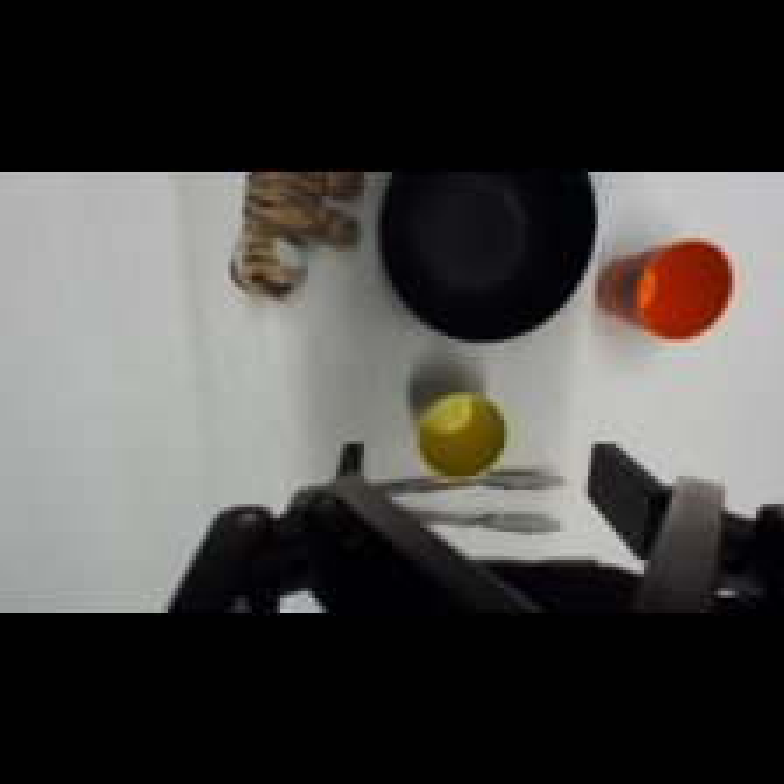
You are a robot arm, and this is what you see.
Wider than 100 millimetres? I mean the yellow cup. Return a boolean.
false

Could you work out the distance between the yellow cup at <460, 435> and the black bowl at <477, 257>? (in mm)
174 millimetres

